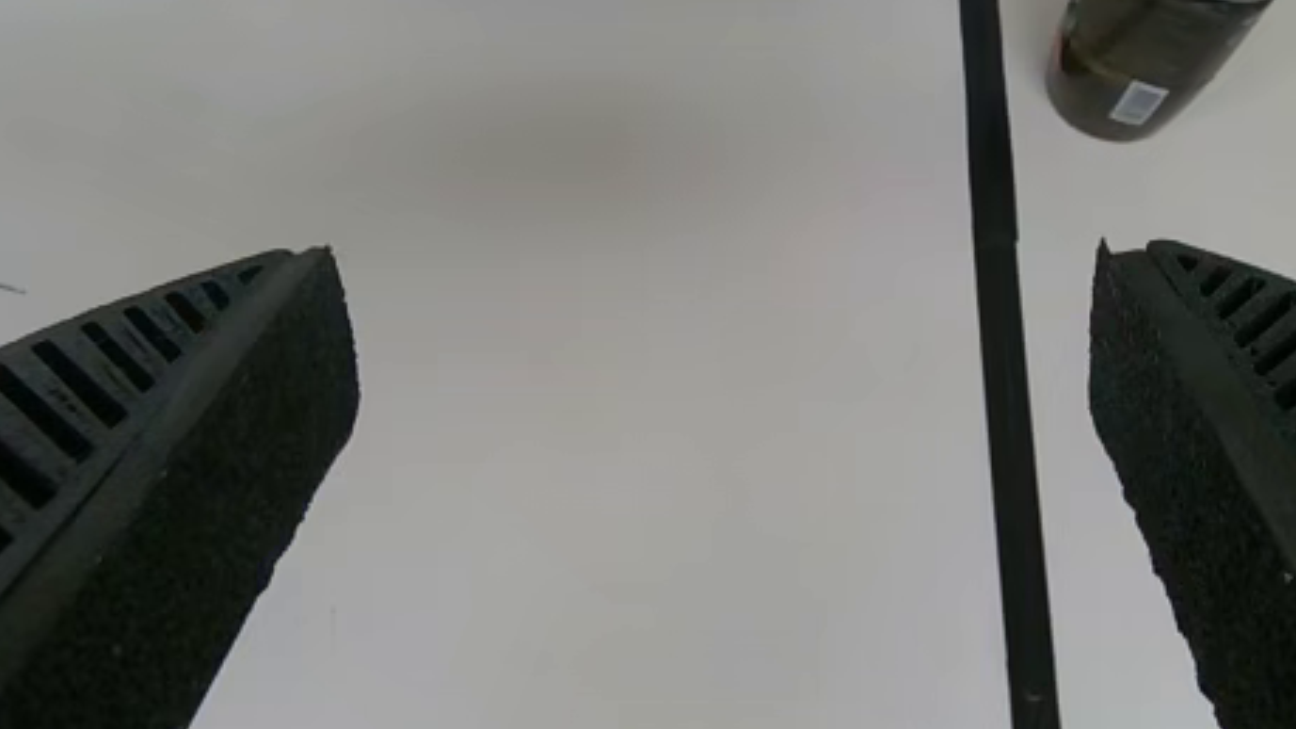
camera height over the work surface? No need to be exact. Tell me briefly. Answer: It's 17 inches up.
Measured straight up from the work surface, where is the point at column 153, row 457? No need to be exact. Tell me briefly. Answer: Its height is 14 inches.
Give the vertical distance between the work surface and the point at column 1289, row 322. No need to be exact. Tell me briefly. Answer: It's 13 inches up.
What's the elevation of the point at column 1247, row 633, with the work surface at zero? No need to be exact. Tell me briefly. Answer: Its height is 14 inches.
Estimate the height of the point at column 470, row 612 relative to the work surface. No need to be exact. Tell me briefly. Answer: It's 0 inches up.
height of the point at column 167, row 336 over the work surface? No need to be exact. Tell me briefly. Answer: Its height is 13 inches.
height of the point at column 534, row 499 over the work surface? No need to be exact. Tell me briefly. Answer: It's 0 inches up.
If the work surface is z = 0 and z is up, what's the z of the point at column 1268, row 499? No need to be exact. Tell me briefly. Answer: It's 14 inches up.
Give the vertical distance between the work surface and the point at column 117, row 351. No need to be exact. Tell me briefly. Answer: It's 13 inches up.
